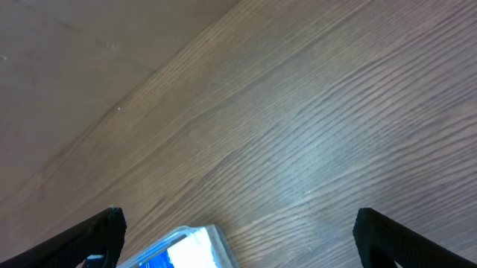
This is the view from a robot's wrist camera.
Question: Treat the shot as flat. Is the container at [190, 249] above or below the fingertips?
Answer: below

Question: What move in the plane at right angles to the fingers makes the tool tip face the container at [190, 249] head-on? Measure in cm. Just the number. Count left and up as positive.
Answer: (+7.5, -25.9)

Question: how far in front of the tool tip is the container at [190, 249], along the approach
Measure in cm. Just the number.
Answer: 20.0

